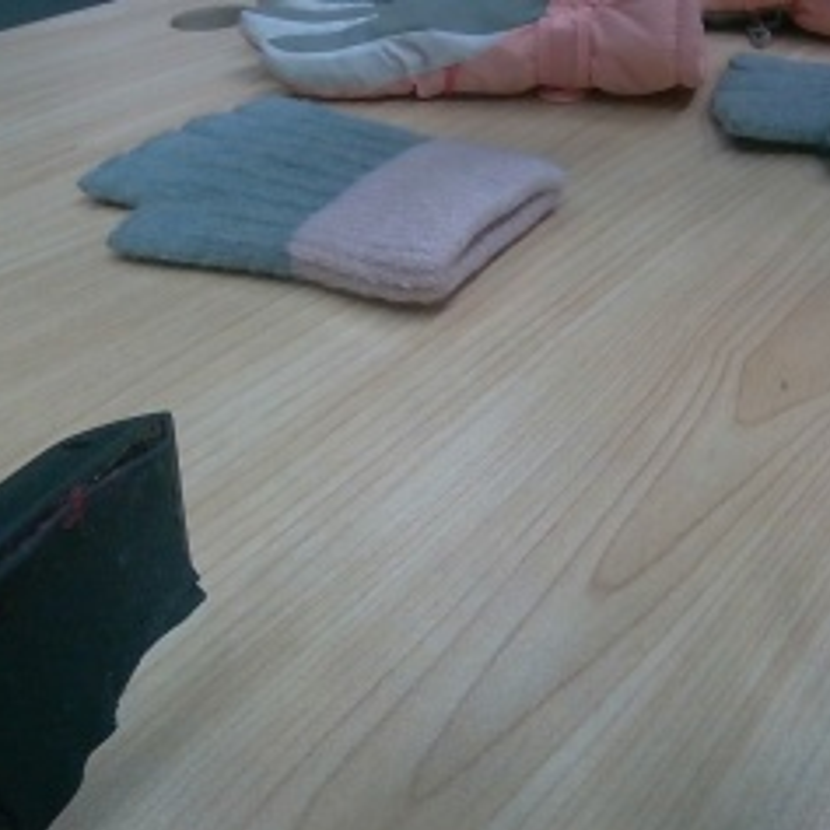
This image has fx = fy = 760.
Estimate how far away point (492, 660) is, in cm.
13.6
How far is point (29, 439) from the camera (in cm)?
18.2
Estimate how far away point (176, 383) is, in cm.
19.5
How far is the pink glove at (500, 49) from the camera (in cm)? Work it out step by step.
True size: about 18.1 cm
Opposite edges: (260, 49), (702, 49)
Size in pixels = 702 - 260 = 442 px
Depth = focal length * true size / size in pixels = 760 * 18.1 / 442 = 31.1 cm
